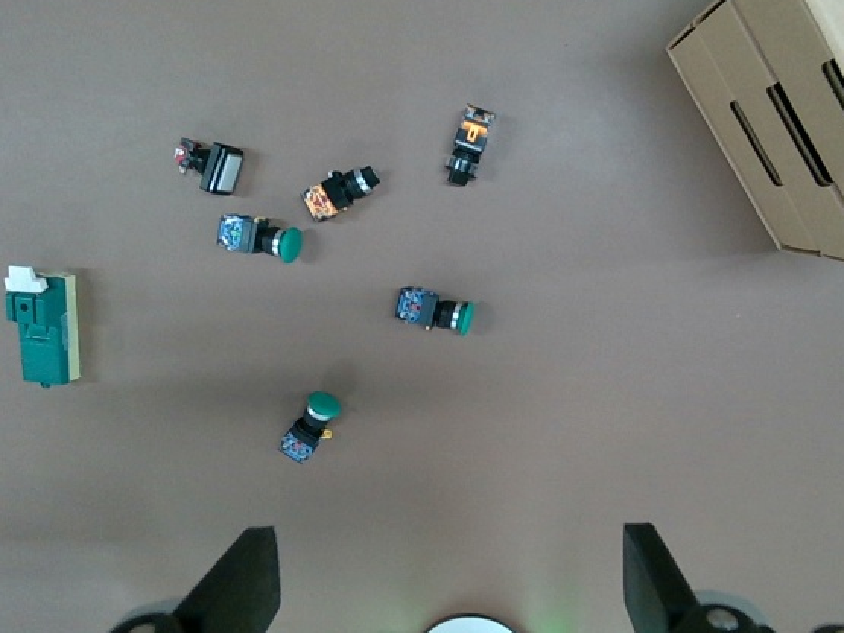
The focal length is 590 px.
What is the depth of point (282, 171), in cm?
61.9
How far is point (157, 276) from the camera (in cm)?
64.5
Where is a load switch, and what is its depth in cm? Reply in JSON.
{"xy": [41, 330], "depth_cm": 62.0}
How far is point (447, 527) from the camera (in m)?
0.703
